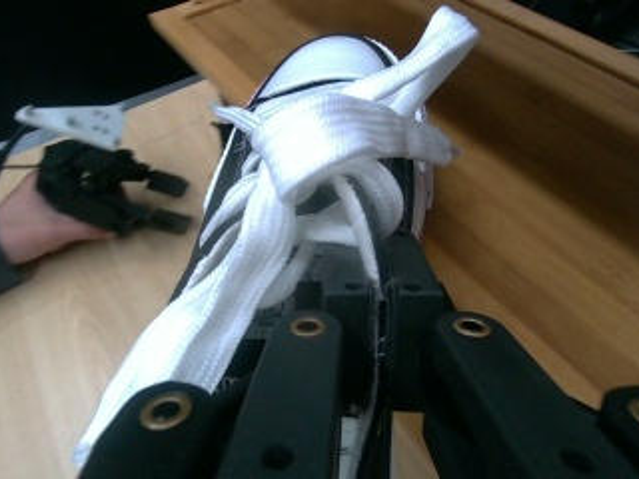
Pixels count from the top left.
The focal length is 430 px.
shallower of the spot at (78, 306) and the spot at (510, 48):
the spot at (510, 48)
range to the spot at (276, 402):
5.8 cm
est. distance the spot at (510, 48) to the spot at (92, 364):
41.4 cm
